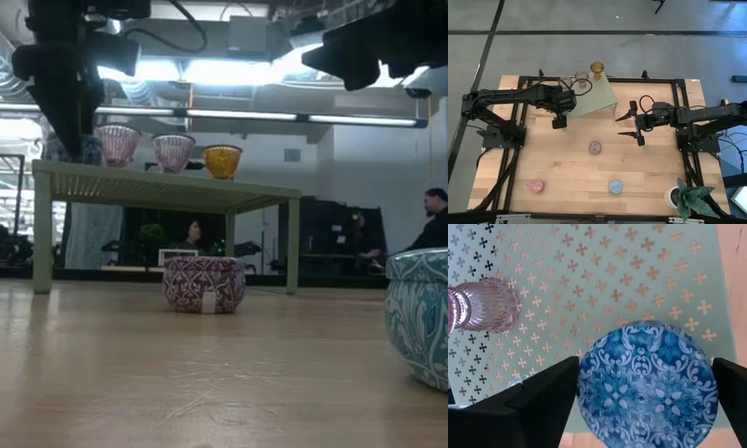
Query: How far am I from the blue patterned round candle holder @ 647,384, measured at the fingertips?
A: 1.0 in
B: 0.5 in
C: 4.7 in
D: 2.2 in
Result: B
